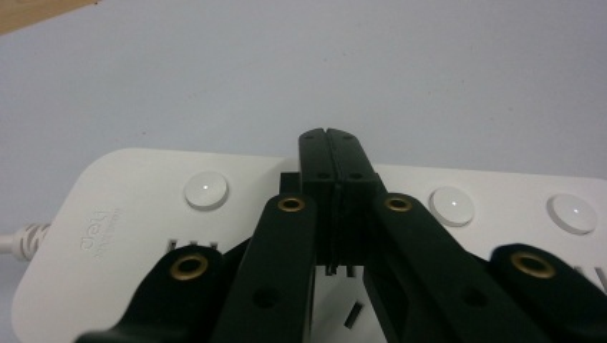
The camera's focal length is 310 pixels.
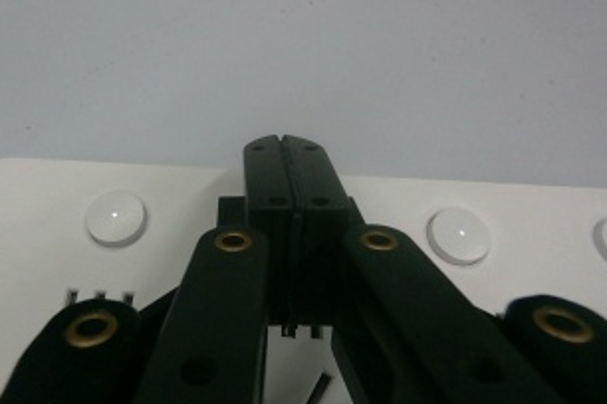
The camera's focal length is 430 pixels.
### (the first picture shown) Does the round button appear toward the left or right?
left

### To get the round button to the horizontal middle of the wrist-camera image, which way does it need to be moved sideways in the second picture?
left

